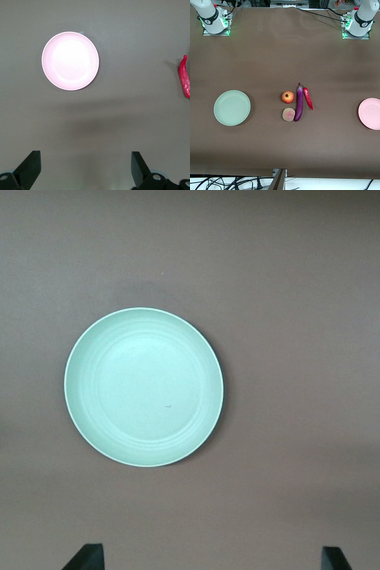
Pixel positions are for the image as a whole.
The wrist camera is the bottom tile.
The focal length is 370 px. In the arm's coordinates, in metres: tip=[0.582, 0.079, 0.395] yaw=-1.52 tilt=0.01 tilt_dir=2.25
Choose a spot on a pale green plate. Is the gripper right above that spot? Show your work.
Pale green plate: at (145, 387)
Where the gripper would land: (233, 427)
Error right in the picture ≈ -0.130 m
Error up in the picture ≈ 0.062 m
Picture right, in the arm's axes = (cos(yaw), sin(yaw)) = (cos(-1.52), sin(-1.52)) = (0.051, -0.999)
Picture up, in the arm's axes = (-sin(yaw), cos(yaw)) = (0.999, 0.051)
Move = error right · picture right + error up · picture up = -0.130 · (0.051, -0.999) + 0.062 · (0.999, 0.051) = (0.055, 0.133) m
New position = tip + move = (0.582, 0.079) + (0.055, 0.133) = (0.637, 0.212) m
Length of the move = √(0.055² + 0.133²) = 0.144 m
Lined up (within 0.02 m)? 0.144 ≥ 0.02, so no
